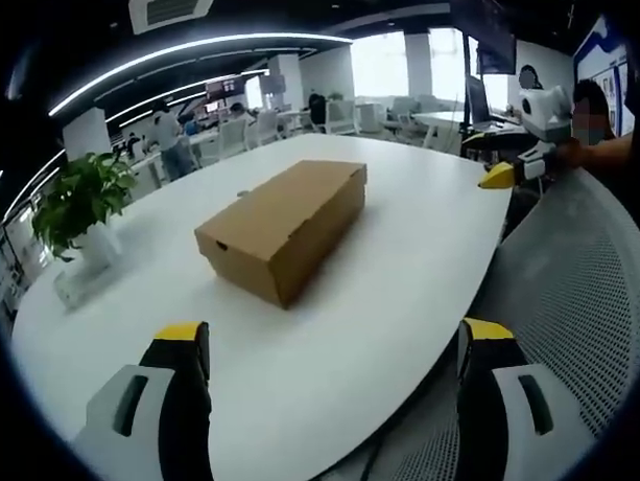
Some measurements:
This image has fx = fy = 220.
1. What's the distance to the surface at column 496, row 196 from the camera position?
437 millimetres
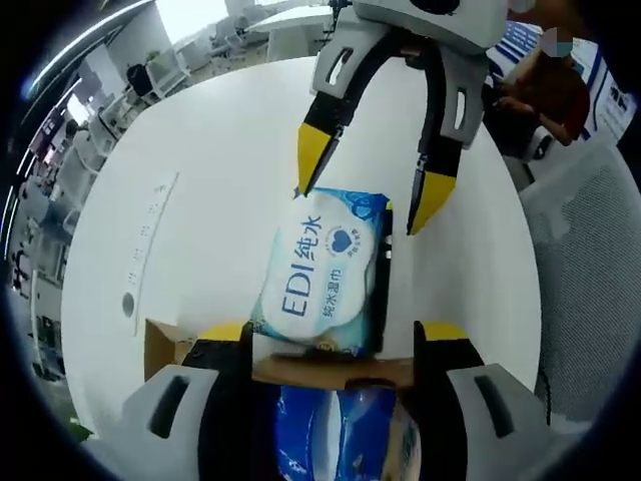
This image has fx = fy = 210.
2. What's the distance to the surface at column 497, row 290 from the camera position?
184 millimetres
